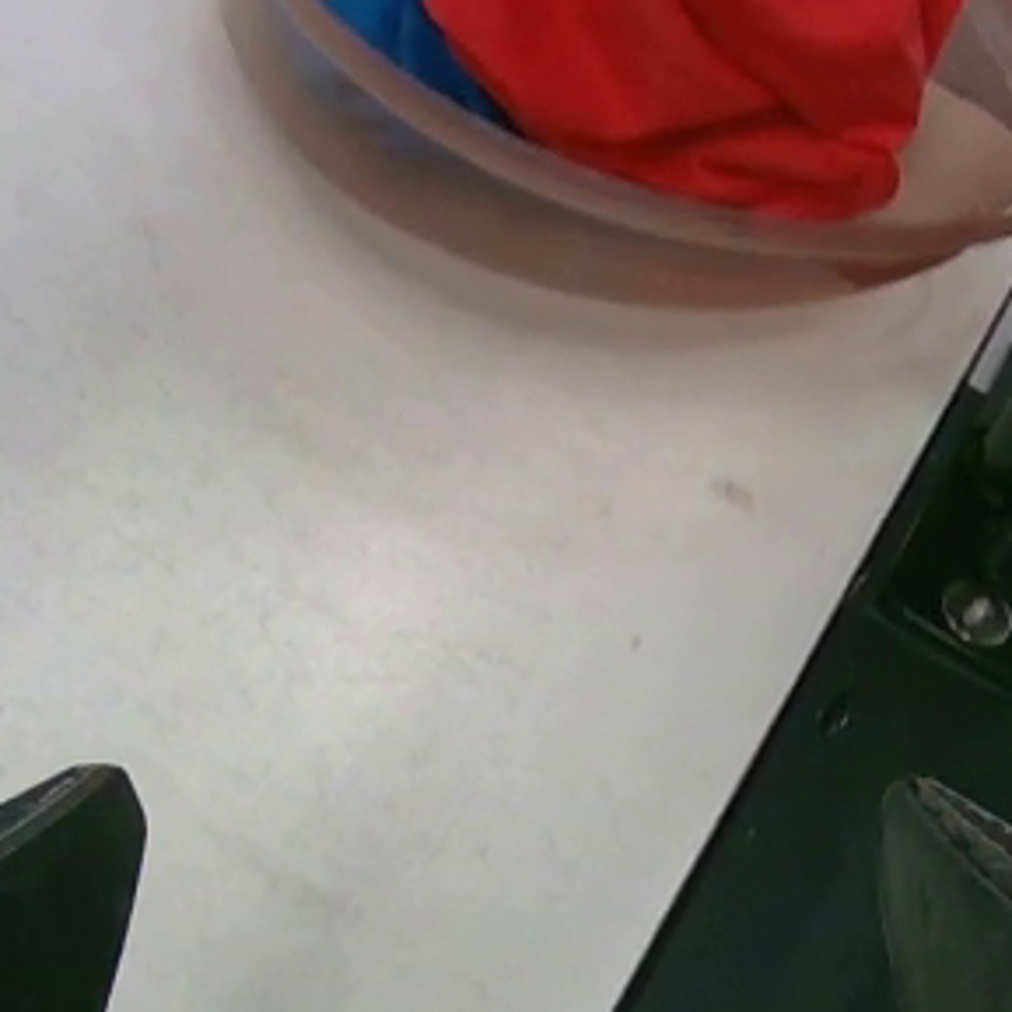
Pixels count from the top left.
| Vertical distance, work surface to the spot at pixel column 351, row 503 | 0 mm |
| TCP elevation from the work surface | 269 mm |
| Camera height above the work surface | 403 mm |
